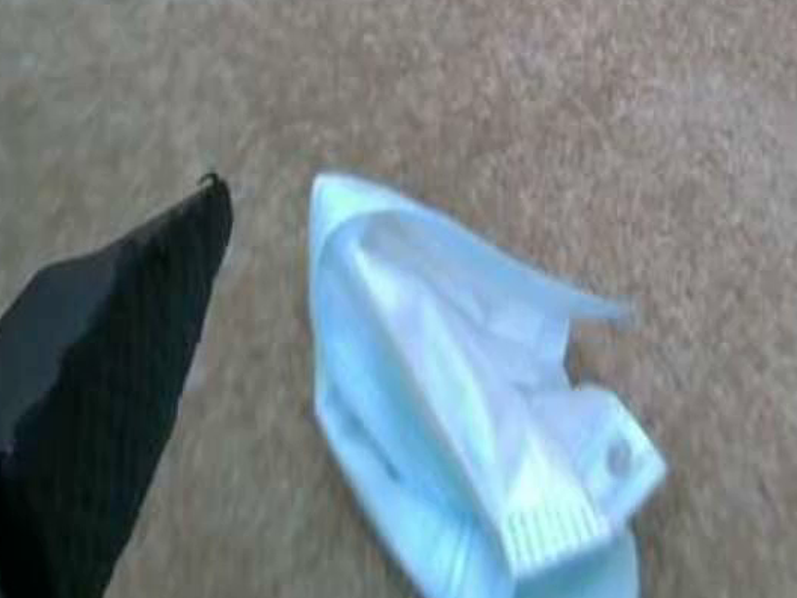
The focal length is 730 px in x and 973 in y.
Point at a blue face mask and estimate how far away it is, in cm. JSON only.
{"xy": [500, 479], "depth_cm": 15.0}
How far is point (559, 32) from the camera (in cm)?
29.8
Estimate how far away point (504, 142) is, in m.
0.257
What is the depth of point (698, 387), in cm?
21.7
